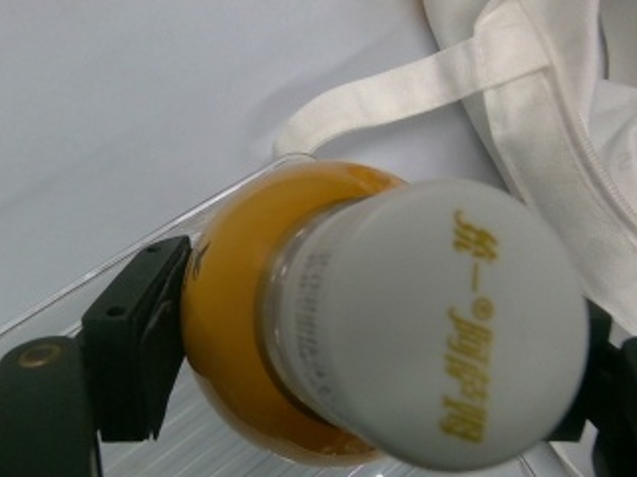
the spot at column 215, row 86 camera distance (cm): 22
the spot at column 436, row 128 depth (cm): 25
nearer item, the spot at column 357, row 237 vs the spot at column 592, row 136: spot at column 357, row 237
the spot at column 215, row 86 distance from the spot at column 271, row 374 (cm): 18
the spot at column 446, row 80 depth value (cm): 20
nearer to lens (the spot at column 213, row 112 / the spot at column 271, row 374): spot at column 271, row 374
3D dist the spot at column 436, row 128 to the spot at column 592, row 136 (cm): 7
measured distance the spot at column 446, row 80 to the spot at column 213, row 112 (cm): 11
